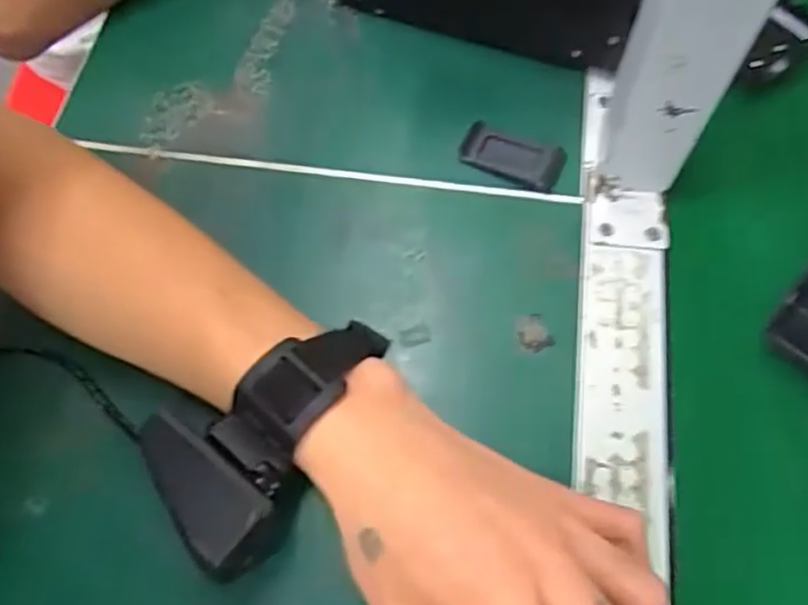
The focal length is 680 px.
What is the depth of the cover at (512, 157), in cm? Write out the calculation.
Endpoints: (461, 142), (560, 175)
True size ≈ 5.8 cm
Size in pixels = √((560 - 461)² + (175 - 142)²) = 104 px
Distance = focal length · true size / size in pixels = 680 · 5.8 / 104 = 37.9 cm
